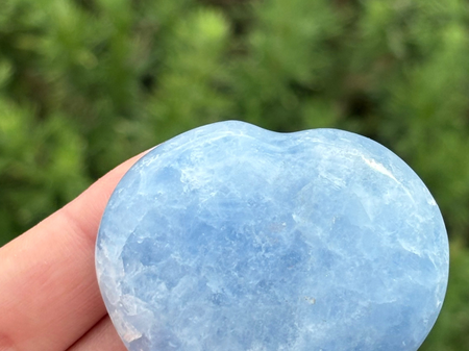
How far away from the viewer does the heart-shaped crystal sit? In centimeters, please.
15.4

